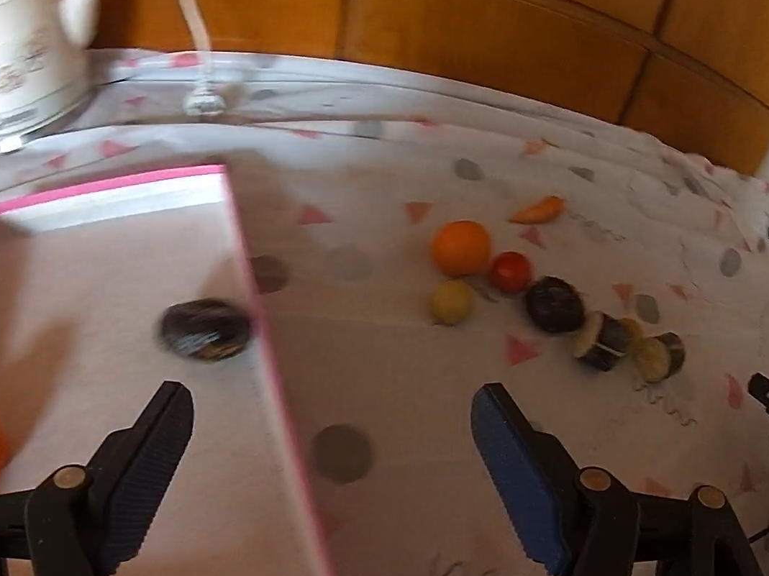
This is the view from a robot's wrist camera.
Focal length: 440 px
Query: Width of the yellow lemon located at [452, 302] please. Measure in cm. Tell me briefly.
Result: 2.7 centimetres, roughly.
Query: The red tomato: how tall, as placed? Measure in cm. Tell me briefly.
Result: It's 1.8 centimetres tall.
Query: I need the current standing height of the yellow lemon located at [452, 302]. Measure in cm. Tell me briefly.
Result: Its top is 1.7 centimetres up.
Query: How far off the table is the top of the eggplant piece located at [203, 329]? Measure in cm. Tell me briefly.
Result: It reaches 3.4 centimetres.
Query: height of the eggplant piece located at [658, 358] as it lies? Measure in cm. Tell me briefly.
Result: Its top is 2.8 centimetres up.
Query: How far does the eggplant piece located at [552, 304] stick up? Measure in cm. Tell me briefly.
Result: I'd say 1.8 centimetres.
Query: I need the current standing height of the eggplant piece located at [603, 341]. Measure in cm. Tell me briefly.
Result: It stands 3.0 centimetres high.
